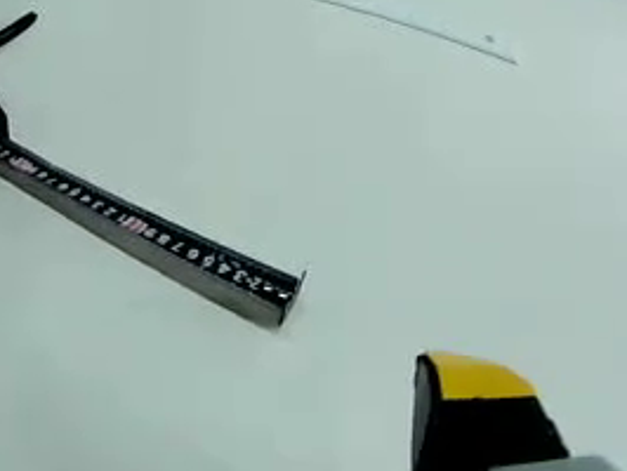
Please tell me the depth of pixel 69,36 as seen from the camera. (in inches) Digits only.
16.6

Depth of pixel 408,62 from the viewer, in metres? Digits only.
0.478

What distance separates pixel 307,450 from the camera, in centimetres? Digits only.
23.0

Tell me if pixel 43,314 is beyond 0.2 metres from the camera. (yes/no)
Yes

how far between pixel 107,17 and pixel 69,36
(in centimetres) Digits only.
5.2

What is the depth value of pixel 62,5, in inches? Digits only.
18.1

